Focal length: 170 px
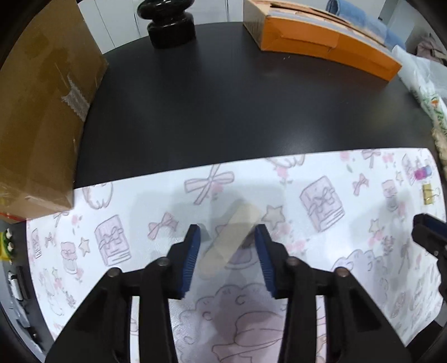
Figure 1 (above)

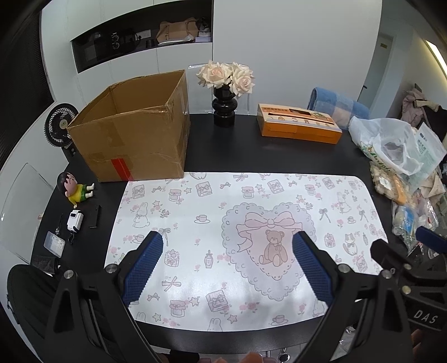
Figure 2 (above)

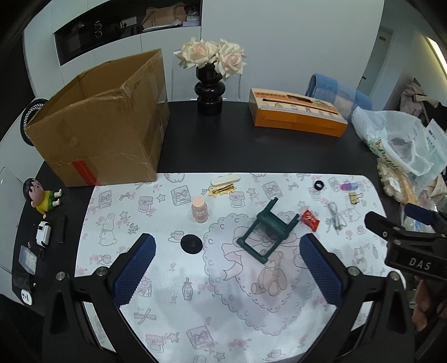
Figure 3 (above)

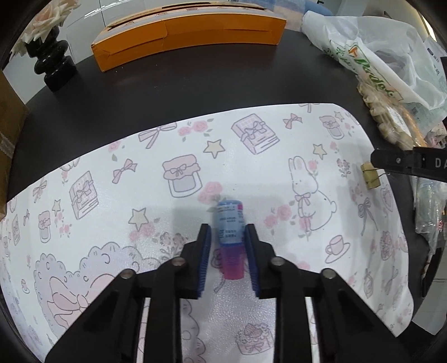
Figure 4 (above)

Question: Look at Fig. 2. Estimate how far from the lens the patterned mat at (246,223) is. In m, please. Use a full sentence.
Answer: The distance from the camera to the patterned mat at (246,223) is 0.361m.

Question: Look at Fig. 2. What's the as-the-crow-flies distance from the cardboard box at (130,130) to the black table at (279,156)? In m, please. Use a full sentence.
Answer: In the real scene, the cardboard box at (130,130) and the black table at (279,156) are separated by 0.404m, point to point.

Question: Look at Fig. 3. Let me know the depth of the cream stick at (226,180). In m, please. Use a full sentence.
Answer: Relative to the camera, the cream stick at (226,180) sits at a depth of 0.341m.

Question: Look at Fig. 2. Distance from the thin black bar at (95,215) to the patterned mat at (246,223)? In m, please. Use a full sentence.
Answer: The straight-line distance between the patterned mat at (246,223) and the thin black bar at (95,215) is 0.368m.

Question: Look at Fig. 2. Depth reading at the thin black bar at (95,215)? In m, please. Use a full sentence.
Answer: Along the camera's viewing axis, the thin black bar at (95,215) is 0.321m out.

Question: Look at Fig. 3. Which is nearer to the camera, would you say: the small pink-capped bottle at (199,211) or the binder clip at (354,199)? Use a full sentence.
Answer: Between the binder clip at (354,199) and the small pink-capped bottle at (199,211), the nearer to the camera turns out to be the small pink-capped bottle.

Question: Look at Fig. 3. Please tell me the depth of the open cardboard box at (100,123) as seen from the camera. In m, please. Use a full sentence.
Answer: The range from the camera to the open cardboard box at (100,123) is 0.183m.

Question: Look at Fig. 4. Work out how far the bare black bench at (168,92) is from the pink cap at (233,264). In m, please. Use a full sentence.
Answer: From the bare black bench at (168,92) to the pink cap at (233,264) it is 0.181m.

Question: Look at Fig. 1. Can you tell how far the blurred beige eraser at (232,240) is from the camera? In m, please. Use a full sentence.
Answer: Judging by eye, the blurred beige eraser at (232,240) is 0.117m from the camera.

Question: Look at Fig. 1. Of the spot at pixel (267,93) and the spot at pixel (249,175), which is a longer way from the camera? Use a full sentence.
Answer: Of the spot at pixel (267,93) and the spot at pixel (249,175), the one farther from the camera is the spot at pixel (267,93).

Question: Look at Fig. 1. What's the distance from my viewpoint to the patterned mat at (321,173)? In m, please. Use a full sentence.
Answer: Judging by eye, the patterned mat at (321,173) is 0.131m from the camera.

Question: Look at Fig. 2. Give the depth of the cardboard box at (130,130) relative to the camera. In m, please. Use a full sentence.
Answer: The camera's distance to the cardboard box at (130,130) comes out to 0.282m.

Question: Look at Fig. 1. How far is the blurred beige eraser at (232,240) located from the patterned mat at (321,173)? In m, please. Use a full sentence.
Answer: The blurred beige eraser at (232,240) and the patterned mat at (321,173) are 0.092m apart.

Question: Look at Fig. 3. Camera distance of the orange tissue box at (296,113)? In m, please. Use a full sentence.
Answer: The orange tissue box at (296,113) is at a depth of 0.423m.

